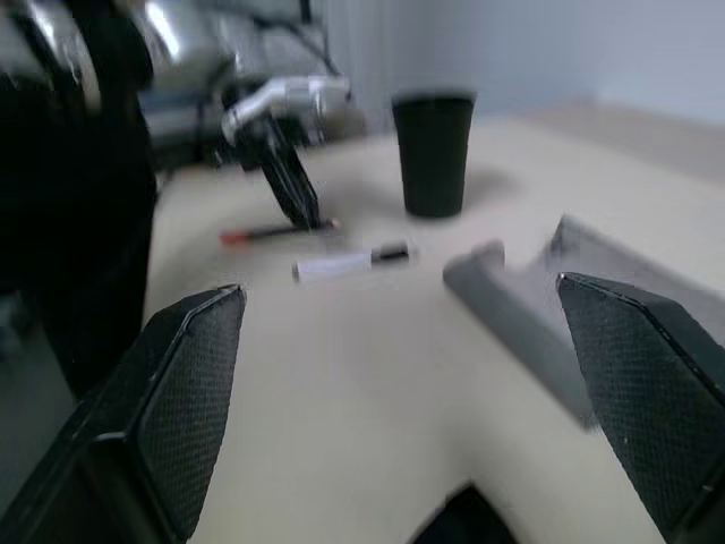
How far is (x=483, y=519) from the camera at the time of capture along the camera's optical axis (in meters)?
0.178

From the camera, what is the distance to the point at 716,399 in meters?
0.057

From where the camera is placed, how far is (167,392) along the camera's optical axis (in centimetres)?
6.2

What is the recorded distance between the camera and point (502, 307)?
11.43 inches

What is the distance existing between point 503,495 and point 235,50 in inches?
14.10

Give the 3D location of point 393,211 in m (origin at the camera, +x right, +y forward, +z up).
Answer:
(0.039, 0.484, 0.065)

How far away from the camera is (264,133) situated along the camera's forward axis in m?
0.373

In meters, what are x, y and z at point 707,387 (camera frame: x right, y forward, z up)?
(0.047, 0.059, -0.015)

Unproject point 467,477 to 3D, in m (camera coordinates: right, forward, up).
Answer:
(0.054, 0.216, -0.101)

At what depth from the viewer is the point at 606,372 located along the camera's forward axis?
0.081 m

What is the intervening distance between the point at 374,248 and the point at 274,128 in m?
0.138

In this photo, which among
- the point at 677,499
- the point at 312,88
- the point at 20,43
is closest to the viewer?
the point at 677,499

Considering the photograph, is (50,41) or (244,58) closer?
(50,41)

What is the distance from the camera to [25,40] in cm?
27.4

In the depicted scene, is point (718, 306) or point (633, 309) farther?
point (718, 306)

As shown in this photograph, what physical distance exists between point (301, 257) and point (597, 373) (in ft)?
1.131

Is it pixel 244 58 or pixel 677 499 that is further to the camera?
pixel 244 58

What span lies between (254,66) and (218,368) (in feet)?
1.149

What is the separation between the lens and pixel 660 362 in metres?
0.067

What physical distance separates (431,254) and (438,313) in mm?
84

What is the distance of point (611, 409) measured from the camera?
8.0 cm

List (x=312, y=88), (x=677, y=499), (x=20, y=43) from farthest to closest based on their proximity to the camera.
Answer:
(x=312, y=88)
(x=20, y=43)
(x=677, y=499)

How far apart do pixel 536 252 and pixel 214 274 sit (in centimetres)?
28.7
